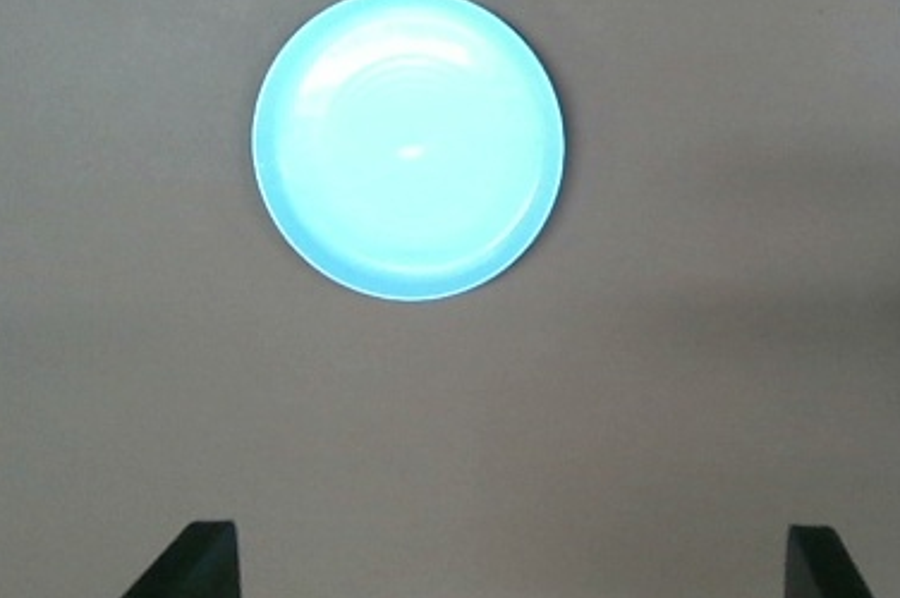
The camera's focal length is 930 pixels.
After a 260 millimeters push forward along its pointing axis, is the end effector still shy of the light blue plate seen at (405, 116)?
yep
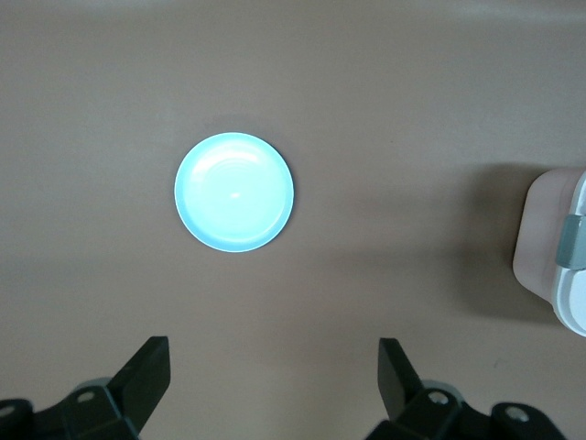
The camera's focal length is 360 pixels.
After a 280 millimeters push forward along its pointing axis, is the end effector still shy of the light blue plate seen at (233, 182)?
yep
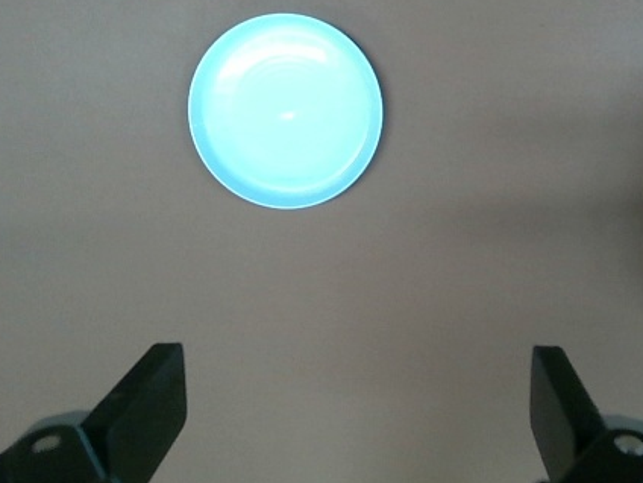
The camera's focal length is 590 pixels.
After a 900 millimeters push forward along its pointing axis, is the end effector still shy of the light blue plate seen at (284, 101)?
nope
